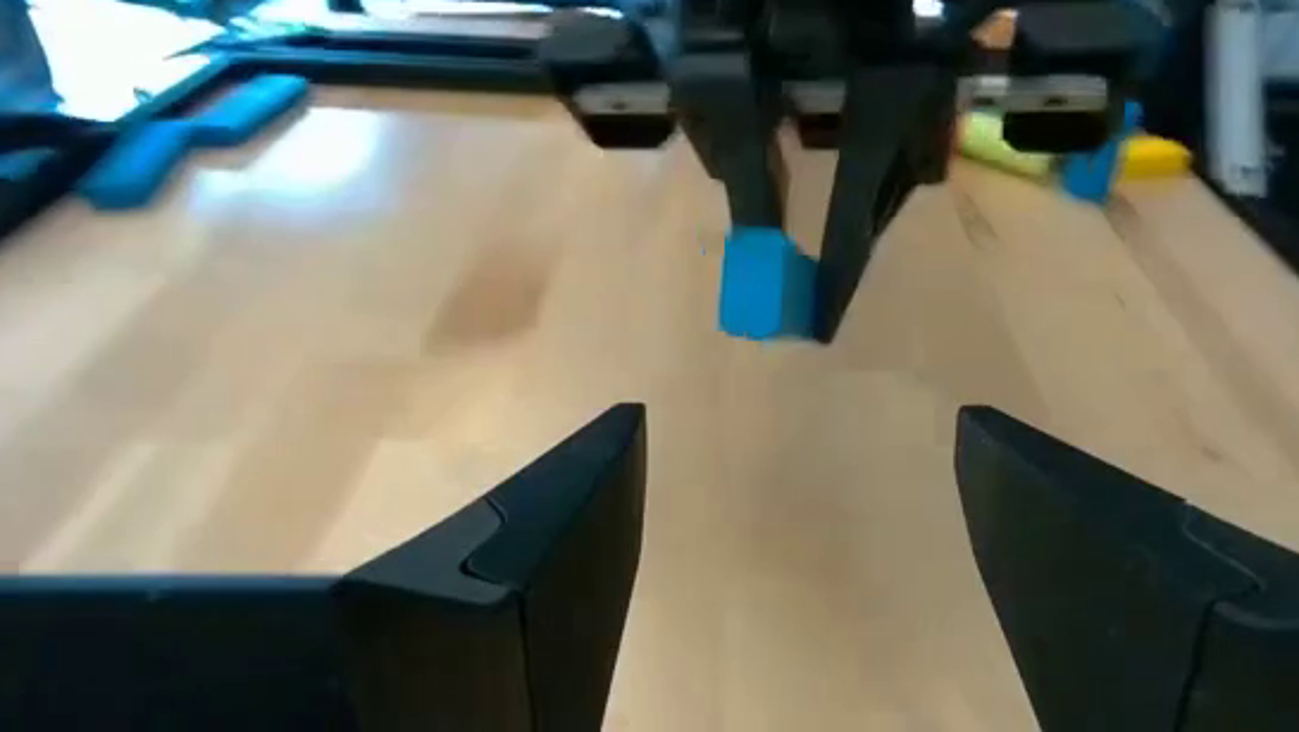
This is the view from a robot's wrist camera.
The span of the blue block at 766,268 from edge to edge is 1.0 inches.
